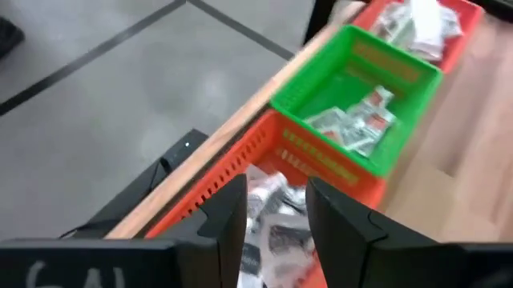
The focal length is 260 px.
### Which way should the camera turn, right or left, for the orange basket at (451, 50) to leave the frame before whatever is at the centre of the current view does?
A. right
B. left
B.

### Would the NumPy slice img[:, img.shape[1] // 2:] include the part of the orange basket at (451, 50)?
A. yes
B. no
A.

